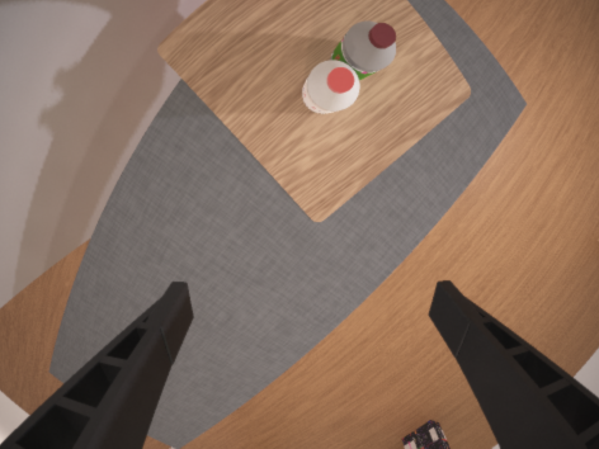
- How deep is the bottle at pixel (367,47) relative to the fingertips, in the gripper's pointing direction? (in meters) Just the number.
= 0.260
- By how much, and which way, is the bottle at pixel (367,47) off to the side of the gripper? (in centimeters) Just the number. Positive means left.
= -8.2
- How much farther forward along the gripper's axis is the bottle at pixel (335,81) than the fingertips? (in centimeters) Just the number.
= 24.1
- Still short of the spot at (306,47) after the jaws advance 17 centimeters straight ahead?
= Yes
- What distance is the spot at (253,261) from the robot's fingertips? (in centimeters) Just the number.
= 44.7
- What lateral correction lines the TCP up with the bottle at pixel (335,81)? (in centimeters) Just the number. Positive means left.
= -4.1
